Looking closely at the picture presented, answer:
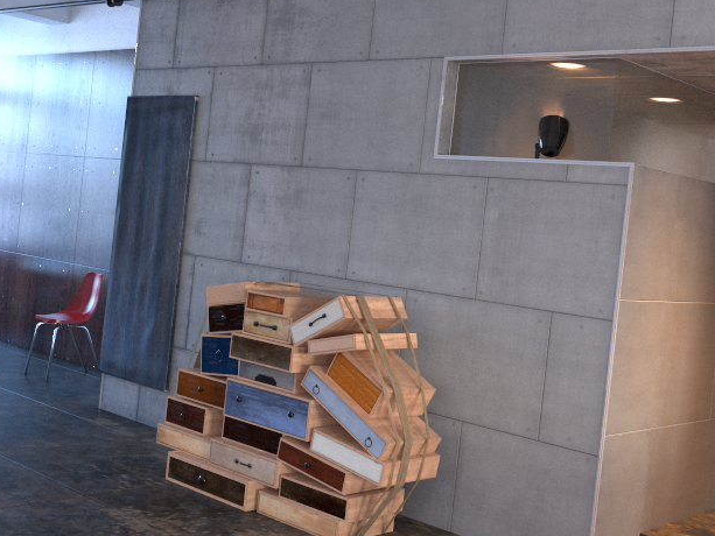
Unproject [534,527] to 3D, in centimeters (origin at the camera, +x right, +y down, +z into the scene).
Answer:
(94, 138, 558)

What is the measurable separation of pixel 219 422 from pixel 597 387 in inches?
93.8

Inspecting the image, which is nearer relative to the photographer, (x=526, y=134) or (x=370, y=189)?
(x=526, y=134)

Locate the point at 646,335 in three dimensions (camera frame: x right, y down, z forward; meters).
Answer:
(1.55, 0.36, 5.59)

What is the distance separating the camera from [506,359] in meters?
5.73

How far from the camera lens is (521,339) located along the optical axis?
5.67 m

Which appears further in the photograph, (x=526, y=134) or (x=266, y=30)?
(x=266, y=30)

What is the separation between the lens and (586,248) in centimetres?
543

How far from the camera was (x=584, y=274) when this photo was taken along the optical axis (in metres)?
5.43

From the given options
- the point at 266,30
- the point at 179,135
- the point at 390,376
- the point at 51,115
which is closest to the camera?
the point at 390,376

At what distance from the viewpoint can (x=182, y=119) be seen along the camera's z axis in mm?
7654

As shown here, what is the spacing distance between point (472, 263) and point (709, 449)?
1910 millimetres

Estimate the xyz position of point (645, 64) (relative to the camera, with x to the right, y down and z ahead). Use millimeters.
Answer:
(1564, -1107, 5623)

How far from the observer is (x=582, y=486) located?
5.40m

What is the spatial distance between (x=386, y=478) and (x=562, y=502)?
94 cm

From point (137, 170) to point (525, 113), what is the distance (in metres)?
3.44

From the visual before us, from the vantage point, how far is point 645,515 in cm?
580

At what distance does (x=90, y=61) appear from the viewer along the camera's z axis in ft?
34.0

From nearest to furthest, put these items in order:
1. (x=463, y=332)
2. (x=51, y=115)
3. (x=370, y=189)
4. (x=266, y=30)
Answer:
(x=463, y=332), (x=370, y=189), (x=266, y=30), (x=51, y=115)

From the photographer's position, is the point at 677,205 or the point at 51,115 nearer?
the point at 677,205

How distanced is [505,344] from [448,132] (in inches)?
52.2

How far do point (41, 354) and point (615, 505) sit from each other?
687cm

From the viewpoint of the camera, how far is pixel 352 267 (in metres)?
6.51
